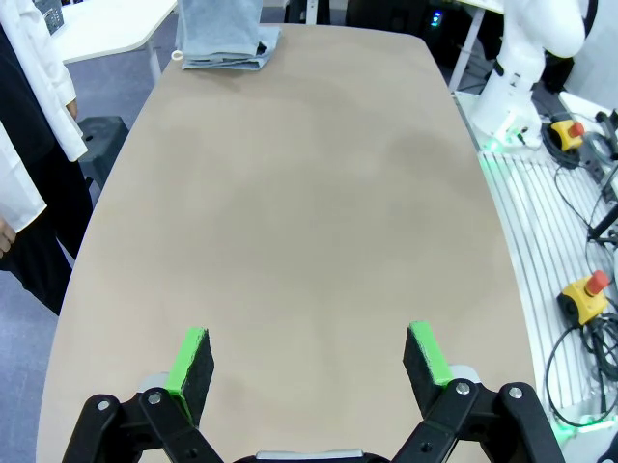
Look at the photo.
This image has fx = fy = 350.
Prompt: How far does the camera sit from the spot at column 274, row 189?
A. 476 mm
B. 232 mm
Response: A

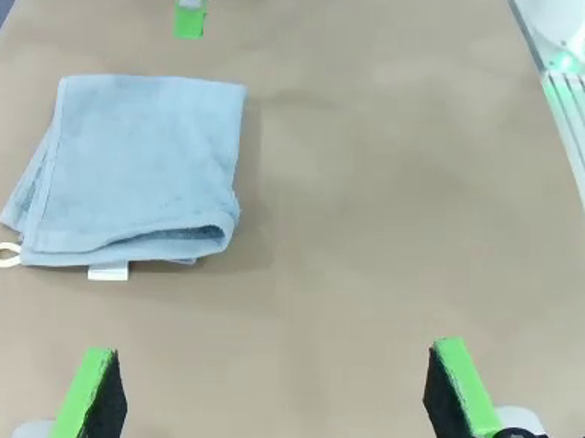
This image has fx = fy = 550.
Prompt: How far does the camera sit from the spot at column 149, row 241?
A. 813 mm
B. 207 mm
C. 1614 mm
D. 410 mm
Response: D

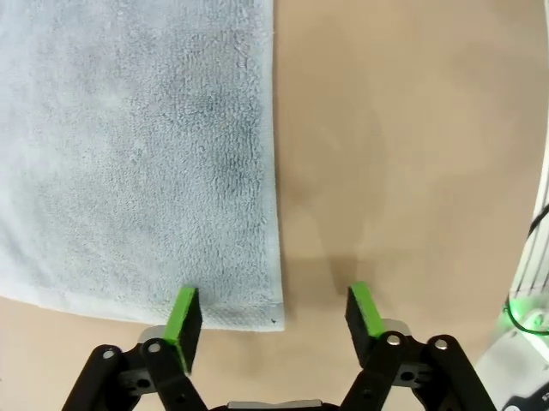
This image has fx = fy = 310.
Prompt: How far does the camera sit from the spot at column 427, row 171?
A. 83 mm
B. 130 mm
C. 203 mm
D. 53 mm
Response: B

